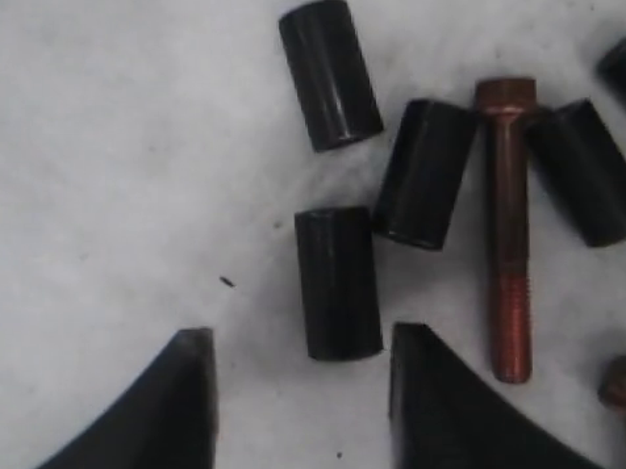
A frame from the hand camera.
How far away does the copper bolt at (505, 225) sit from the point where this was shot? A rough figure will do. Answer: Maybe 0.17 meters.
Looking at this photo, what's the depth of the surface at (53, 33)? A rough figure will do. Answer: Approximately 0.17 meters.
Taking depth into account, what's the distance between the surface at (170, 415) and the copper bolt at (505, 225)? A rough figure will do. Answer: Somewhere around 0.11 meters.
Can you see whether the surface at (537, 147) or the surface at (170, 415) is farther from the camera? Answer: the surface at (537, 147)
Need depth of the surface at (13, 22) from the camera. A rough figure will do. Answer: 0.17 meters, roughly.
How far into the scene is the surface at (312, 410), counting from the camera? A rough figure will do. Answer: 0.17 meters.
